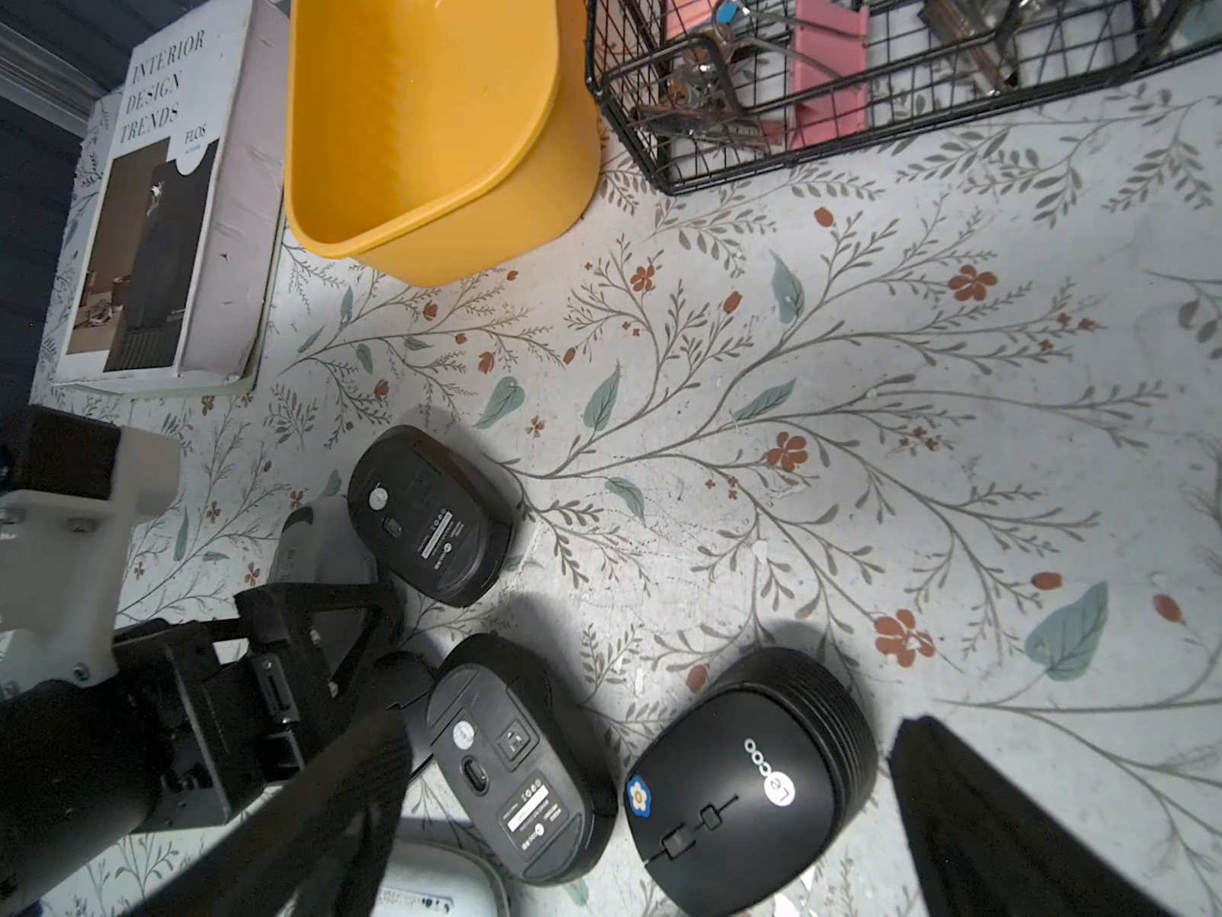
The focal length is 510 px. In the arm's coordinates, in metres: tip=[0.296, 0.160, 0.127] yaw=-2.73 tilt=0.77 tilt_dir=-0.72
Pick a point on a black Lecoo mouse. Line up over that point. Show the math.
Black Lecoo mouse: pixel (744, 777)
Where the gripper would land: (764, 660)
Offset right in the picture ≈ -0.006 m
Offset up in the picture ≈ -0.034 m
Picture right, in the arm's axes = (cos(yaw), sin(yaw)) = (cos(-2.73), sin(-2.73)) = (-0.916, -0.400)
Picture up, in the arm's axes = (-sin(yaw), cos(yaw)) = (0.400, -0.916)
Move = offset right × picture right + offset up × picture up = -0.006 × (-0.916, -0.400) + (-0.034) × (0.400, -0.916) = (-0.008, 0.034) m
New position = tip + move = (0.296, 0.160) + (-0.008, 0.034) = (0.288, 0.194) m
Length of the move = √((-0.008)² + 0.034²) = 0.035 m
Lined up to begin with (within 0.02 m)? 0.035 ≥ 0.02, so no
